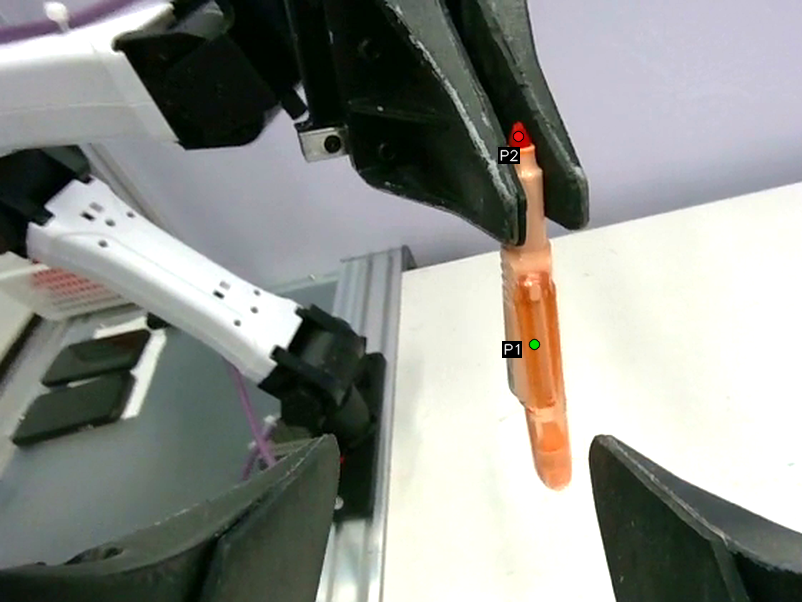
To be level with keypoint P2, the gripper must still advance 5 cm.
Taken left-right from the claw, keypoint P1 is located 2 cm to the right.
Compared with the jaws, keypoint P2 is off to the right.
